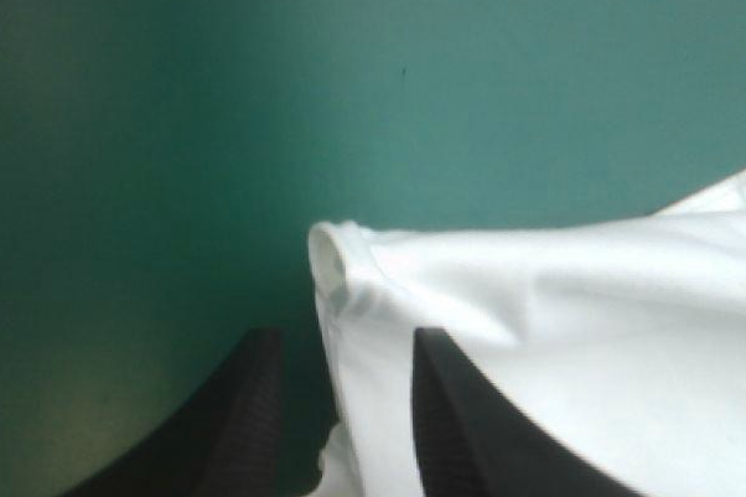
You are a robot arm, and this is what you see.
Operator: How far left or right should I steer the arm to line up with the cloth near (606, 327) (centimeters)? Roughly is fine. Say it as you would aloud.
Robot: right eight centimetres
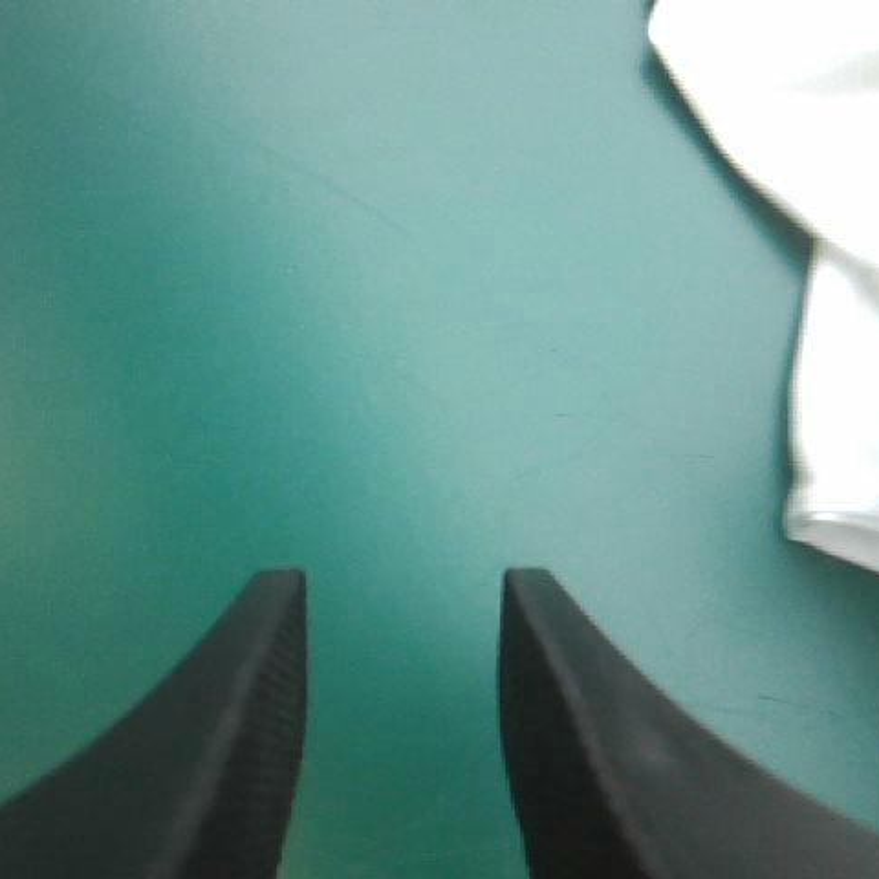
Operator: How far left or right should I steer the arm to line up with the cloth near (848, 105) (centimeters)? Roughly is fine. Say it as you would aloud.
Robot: right fifteen centimetres
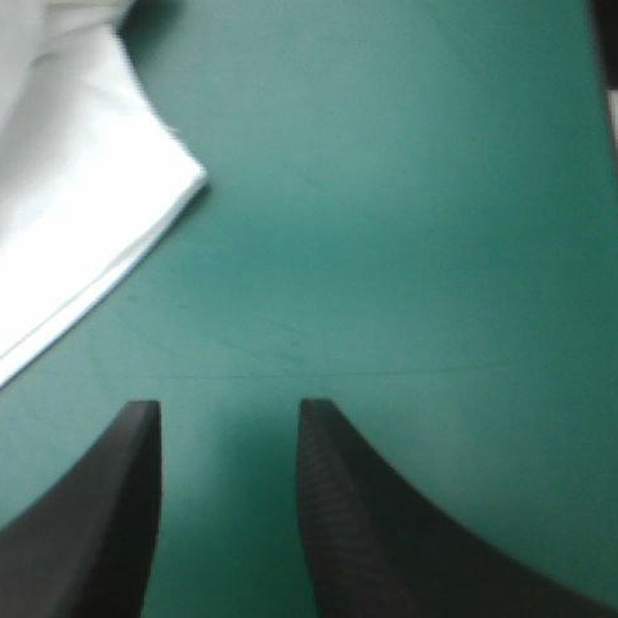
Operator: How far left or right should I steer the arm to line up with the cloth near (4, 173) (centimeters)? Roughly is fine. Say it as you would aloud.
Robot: left seven centimetres
